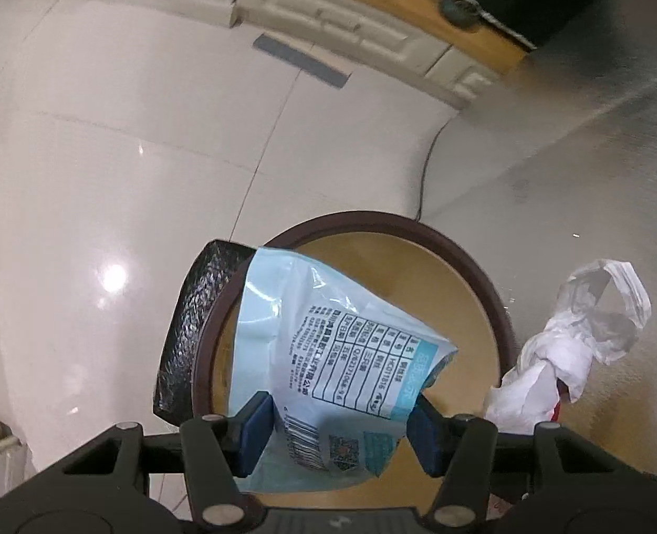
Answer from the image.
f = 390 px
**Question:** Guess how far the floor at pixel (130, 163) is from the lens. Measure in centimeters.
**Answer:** Approximately 72.0 centimeters

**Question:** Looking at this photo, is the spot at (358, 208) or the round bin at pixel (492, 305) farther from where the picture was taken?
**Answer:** The spot at (358, 208)

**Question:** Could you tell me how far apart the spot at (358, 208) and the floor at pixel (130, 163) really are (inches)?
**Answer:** Approximately 19.4 inches

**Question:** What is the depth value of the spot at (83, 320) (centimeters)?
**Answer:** Approximately 63.8 centimeters

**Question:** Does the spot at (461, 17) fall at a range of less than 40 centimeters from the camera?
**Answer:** No

